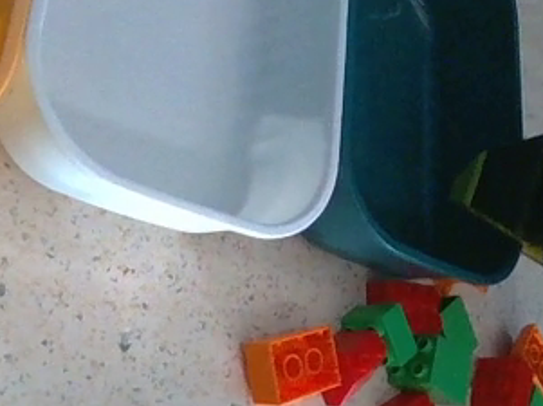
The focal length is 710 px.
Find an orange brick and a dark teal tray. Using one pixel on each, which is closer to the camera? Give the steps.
Orange brick: pixel (293, 369), depth ~ 36.1 cm
Dark teal tray: pixel (433, 98), depth ~ 50.0 cm
Compare the depths: 36.1 < 50.0
Answer: orange brick
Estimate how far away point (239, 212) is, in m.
0.36
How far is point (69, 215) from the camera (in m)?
0.32
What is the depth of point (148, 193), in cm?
26.6
